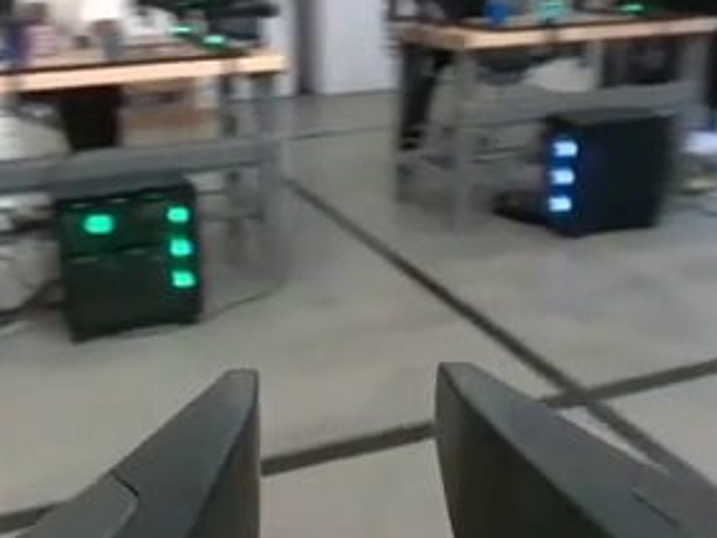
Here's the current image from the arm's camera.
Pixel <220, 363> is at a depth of 8 feet.
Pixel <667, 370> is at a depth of 8 feet.
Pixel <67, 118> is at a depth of 9 feet.
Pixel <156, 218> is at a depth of 9 feet.
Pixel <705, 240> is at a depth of 12 feet.
